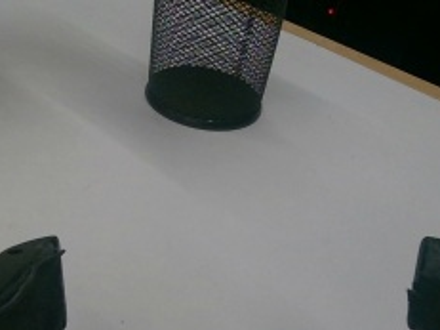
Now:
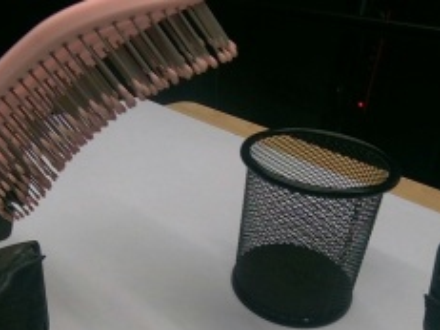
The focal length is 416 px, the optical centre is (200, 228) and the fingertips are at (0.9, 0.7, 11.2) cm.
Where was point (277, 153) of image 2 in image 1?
out of view
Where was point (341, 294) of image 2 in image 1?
[251, 101]
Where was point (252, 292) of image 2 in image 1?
[165, 98]
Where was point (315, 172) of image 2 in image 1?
out of view
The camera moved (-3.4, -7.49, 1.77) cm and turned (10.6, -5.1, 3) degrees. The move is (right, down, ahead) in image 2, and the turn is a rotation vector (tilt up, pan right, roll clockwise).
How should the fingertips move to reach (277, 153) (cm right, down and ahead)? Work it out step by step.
Match in image 1: out of view, so can't triangulate
Estimated depth ≈ 27.3 cm
Right of the camera = (x - centre x) · depth / focal length = (277 - 200) · 27.3 / 416 = 5.1 cm
Down from the camera = (y - centre y) · depth / focal length = (153 - 228) · 27.3 / 416 = -4.9 cm
From the fingertips = (right, down, depth) - fingertips = (5.1, -4.9, 27.3) - (0.9, 0.7, 11.2) = (4.2, -5.6, 16.1) cm
Between the fingers? no
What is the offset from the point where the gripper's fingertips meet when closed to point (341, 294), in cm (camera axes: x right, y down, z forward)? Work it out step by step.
Match in image 1: (251, 101)
Lens distortion: small
Without the rotation = (251, 101) rotated by (-10.6, 5.1, -3) degrees = (282, 177)
Parallax in y = 177 - 294 = -117 px
Pixels from centre = 177 - 228 = -51 px
Depth = (focal length · move down - pixels from centre · move ahead) / parallax = (416 · (-7.49) - (-51) · 1.77) / (-117) = (-3115.84 - (-90.27)) / (-117) = -3025.57 / (-117) = 25.9 cm
Right of the camera = (x - centre x) · depth / focal length = (341 - 200) · 25.9 / 416 = 8.8 cm
Down from the camera = (y - centre y) · depth / focal length = (294 - 228) · 25.9 / 416 = 4.1 cm
From the fingertips = (right, down, depth) - fingertips = (8.8, 4.1, 25.9) - (0.9, 0.7, 11.2) = (7.9, 3.4, 14.7) cm
Between the fingers? no
